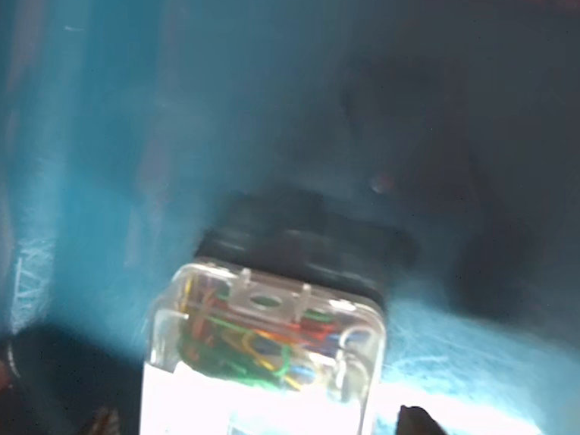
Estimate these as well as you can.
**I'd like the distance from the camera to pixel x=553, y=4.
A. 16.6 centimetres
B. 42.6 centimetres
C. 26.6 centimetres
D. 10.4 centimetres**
D. 10.4 centimetres

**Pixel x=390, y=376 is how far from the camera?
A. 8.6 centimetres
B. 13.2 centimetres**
B. 13.2 centimetres

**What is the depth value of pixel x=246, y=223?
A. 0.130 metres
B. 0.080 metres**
A. 0.130 metres

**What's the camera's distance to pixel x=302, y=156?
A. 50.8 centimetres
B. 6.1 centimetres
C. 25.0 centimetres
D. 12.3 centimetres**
D. 12.3 centimetres

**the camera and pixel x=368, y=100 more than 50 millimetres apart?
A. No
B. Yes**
B. Yes

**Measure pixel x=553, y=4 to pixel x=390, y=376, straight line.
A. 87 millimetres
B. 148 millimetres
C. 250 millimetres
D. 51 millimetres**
A. 87 millimetres

